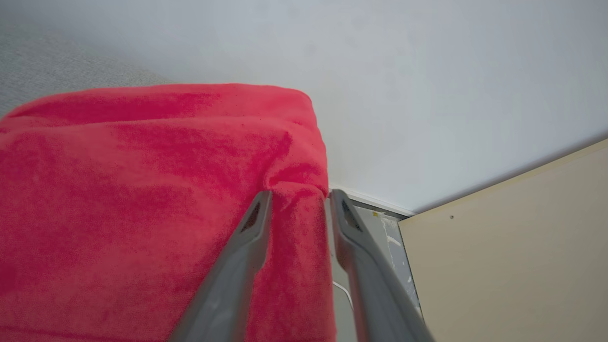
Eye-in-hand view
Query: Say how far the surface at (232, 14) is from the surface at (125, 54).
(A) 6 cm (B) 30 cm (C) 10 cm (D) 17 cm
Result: (D) 17 cm
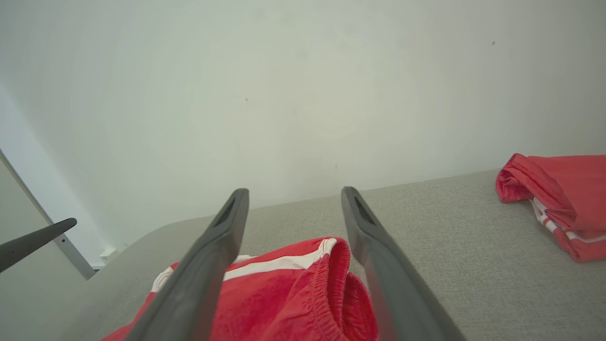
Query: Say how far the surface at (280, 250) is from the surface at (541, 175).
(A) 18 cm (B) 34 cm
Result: (B) 34 cm
